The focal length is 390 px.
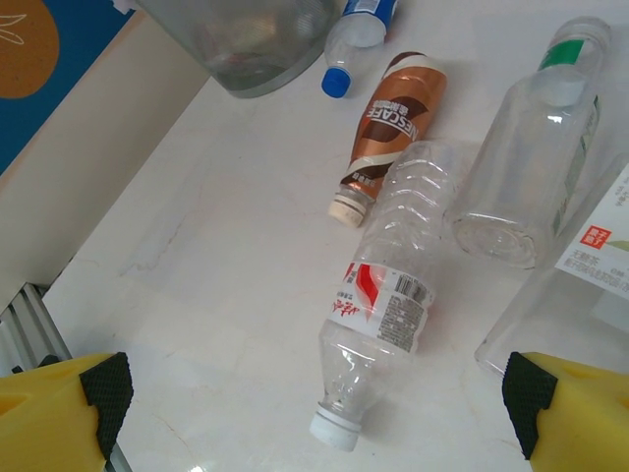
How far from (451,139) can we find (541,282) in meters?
0.157

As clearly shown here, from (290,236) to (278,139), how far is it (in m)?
0.153

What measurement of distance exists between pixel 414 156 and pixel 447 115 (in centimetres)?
11.4

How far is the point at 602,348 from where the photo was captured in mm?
231

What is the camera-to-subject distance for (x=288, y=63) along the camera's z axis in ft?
1.672

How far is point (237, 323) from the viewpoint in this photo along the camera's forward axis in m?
0.382

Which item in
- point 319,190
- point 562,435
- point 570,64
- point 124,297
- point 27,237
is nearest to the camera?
point 562,435

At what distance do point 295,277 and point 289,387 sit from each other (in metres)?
0.101

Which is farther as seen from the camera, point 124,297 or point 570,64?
point 124,297

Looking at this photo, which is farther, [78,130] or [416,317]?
[78,130]

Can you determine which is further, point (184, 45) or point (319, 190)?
point (184, 45)

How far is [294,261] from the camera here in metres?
0.383

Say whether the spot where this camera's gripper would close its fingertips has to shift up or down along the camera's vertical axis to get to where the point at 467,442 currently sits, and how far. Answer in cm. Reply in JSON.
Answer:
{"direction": "down", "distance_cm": 9.6}

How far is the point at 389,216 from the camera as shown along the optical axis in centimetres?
27.6

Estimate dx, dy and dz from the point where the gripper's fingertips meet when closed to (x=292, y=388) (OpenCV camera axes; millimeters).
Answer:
(-18, 93, 225)

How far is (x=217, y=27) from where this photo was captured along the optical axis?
45.3cm

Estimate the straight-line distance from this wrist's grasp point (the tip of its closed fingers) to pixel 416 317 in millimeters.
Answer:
174

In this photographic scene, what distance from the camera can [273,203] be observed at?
0.437 meters

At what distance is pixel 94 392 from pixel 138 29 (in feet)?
2.390

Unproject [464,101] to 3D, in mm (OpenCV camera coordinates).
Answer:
(147, -130, 371)

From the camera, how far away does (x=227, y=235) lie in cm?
45.2

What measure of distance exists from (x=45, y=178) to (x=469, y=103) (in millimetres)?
643

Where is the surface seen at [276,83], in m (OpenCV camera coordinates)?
(-0.049, -0.210, 0.529)

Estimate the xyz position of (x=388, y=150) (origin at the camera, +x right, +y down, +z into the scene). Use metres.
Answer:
(0.067, -0.075, 0.340)

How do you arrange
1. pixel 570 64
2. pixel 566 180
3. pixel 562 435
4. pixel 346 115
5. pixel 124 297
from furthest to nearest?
1. pixel 124 297
2. pixel 346 115
3. pixel 570 64
4. pixel 566 180
5. pixel 562 435

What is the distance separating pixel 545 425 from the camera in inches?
3.09

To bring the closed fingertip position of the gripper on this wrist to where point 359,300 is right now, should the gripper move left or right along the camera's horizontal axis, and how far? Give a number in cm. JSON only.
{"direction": "right", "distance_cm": 3.0}
